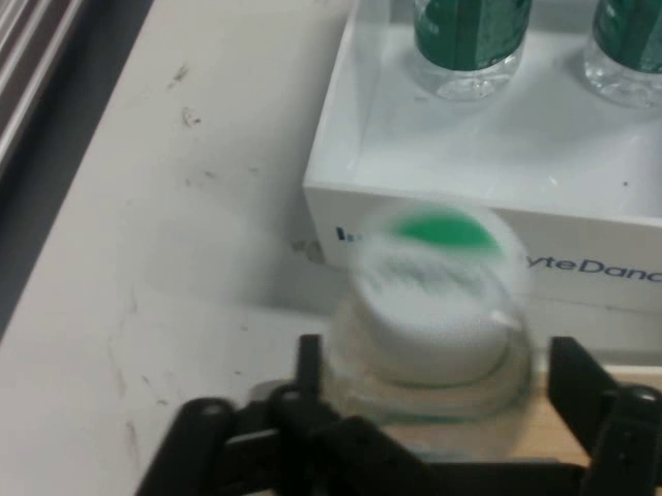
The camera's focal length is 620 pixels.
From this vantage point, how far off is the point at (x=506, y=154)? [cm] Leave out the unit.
34.2
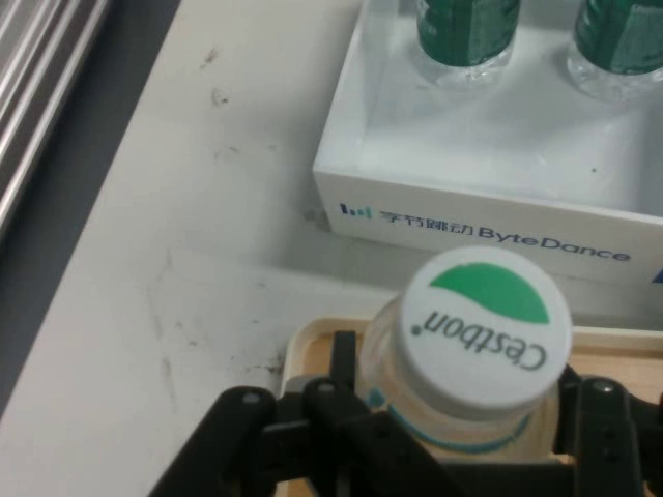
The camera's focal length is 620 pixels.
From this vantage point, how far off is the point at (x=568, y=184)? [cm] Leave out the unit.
37.3
